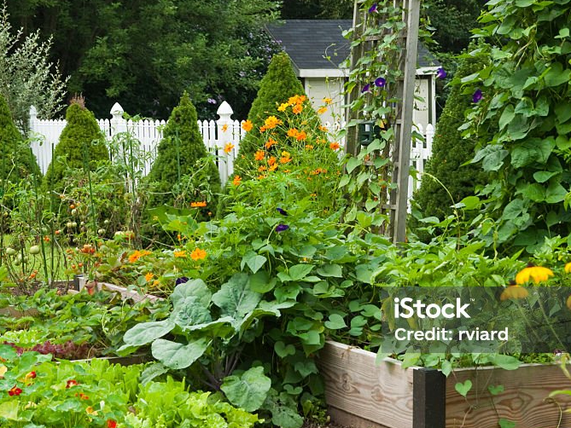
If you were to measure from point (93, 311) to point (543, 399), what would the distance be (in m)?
2.40

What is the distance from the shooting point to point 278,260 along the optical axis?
3.83 m

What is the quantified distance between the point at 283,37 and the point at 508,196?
21022mm

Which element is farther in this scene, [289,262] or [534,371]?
[289,262]

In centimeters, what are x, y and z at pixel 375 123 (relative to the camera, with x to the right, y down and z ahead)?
(54, -54, 541)

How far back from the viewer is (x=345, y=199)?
19.4 feet

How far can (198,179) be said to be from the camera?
8.82 m

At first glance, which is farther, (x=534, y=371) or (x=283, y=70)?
(x=283, y=70)

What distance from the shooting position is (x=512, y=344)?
3.27m

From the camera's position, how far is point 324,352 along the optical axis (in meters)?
3.75

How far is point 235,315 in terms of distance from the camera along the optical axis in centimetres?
366

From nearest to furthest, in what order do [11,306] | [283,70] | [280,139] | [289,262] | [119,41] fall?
1. [289,262]
2. [11,306]
3. [280,139]
4. [283,70]
5. [119,41]

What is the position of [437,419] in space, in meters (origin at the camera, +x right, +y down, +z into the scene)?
(0.53, 0.71, 3.15)

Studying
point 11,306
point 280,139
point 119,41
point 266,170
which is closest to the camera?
point 11,306

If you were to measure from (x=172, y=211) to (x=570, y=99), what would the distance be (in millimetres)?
2304

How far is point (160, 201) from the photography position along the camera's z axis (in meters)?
8.78

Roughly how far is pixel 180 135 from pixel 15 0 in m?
14.1

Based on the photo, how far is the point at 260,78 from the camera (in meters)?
25.5

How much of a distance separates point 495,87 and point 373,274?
1.17 m

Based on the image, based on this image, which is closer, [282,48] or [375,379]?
[375,379]

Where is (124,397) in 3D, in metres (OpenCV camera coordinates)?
(-0.57, 0.65, 3.24)

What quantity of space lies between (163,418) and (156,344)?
497 millimetres

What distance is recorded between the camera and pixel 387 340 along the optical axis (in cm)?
345
